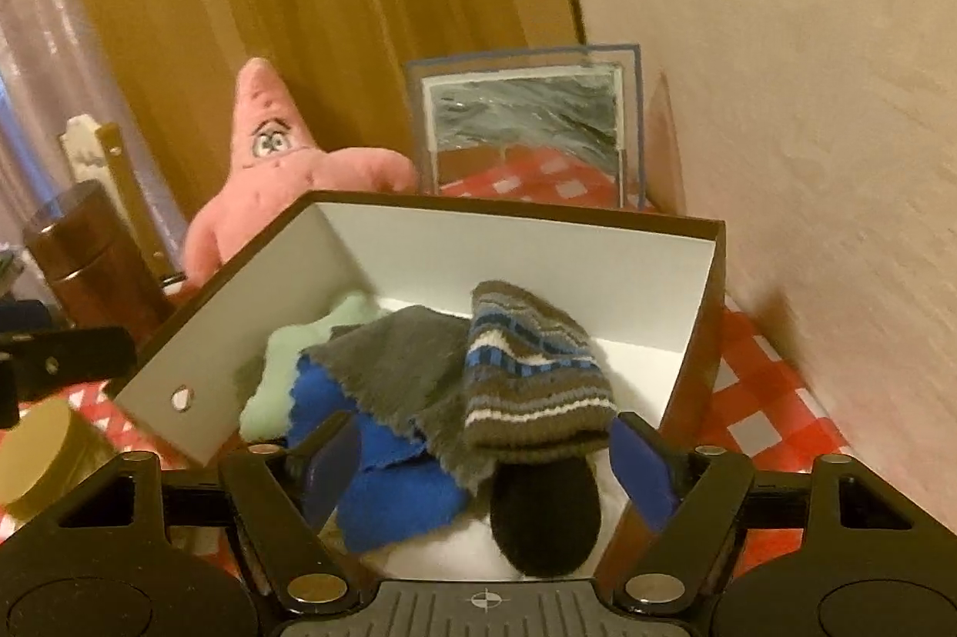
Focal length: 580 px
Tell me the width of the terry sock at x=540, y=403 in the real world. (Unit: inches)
Probably around 3.2 inches.

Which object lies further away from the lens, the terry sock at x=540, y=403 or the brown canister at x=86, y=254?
The brown canister, by depth.

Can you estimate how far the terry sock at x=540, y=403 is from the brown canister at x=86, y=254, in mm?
About 455 millimeters, straight-line.

